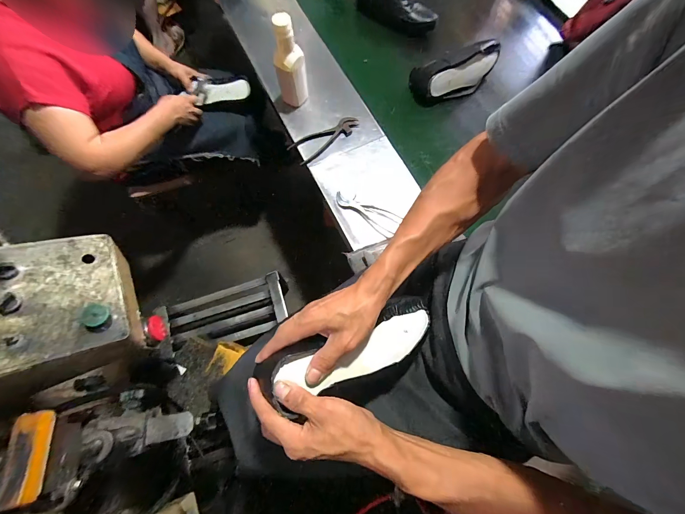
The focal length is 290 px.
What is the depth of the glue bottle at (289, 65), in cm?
71.1
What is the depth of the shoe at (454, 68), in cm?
83.5
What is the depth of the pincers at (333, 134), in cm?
76.4
